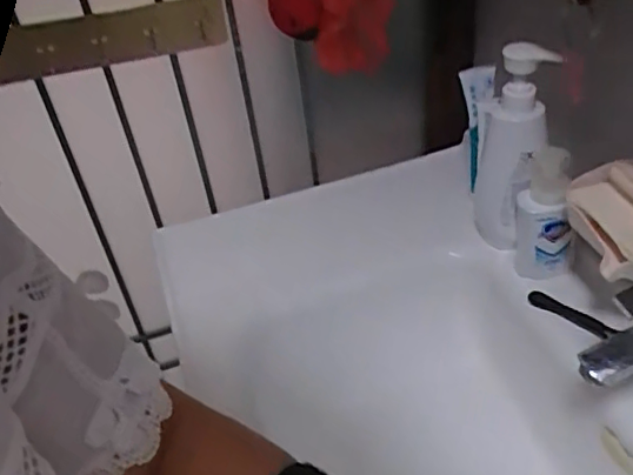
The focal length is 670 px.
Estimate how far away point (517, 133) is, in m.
0.713
